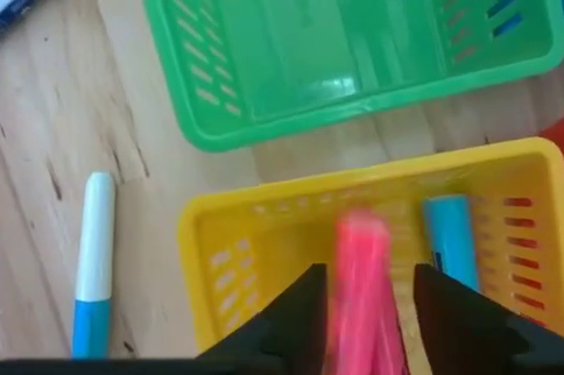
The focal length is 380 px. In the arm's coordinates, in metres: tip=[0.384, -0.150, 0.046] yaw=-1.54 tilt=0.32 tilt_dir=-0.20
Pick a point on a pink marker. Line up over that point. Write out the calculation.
Pink marker: pixel (361, 304)
Where the gripper would land: (370, 275)
Offset right in the picture: about -0.004 m
Offset up in the picture: about -0.007 m
Picture right, in the arm's axes = (cos(yaw), sin(yaw)) = (cos(-1.54), sin(-1.54)) = (0.031, -1.000)
Picture up, in the arm's axes = (-sin(yaw), cos(yaw)) = (1.000, 0.031)
Move = offset right * picture right + offset up * picture up = -0.004 * (0.031, -1.000) + (-0.007) * (1.000, 0.031) = (-0.007, 0.004) m
Goal = tip + move = (0.384, -0.150) + (-0.007, 0.004) = (0.377, -0.146) m
Distance to move = sqrt((-0.007)^2 + 0.004^2) = 0.008 m
Lined up to begin with (within 0.02 m)? 0.008 < 0.02, so yes
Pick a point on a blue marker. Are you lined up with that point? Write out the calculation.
Blue marker: pixel (450, 238)
Where the gripper would land: (370, 275)
Offset right in the picture: about 0.036 m
Offset up in the picture: about 0.007 m
Picture right, in the arm's axes = (cos(yaw), sin(yaw)) = (cos(-1.54), sin(-1.54)) = (0.031, -1.000)
Picture up, in the arm's axes = (-sin(yaw), cos(yaw)) = (1.000, 0.031)
Move = offset right * picture right + offset up * picture up = 0.036 * (0.031, -1.000) + 0.007 * (1.000, 0.031) = (0.008, -0.036) m
Goal = tip + move = (0.384, -0.150) + (0.008, -0.036) = (0.392, -0.186) m
Distance to move = sqrt(0.008^2 + (-0.036)^2) = 0.037 m
Lined up (within 0.02 m)? 0.037 >= 0.02, so no
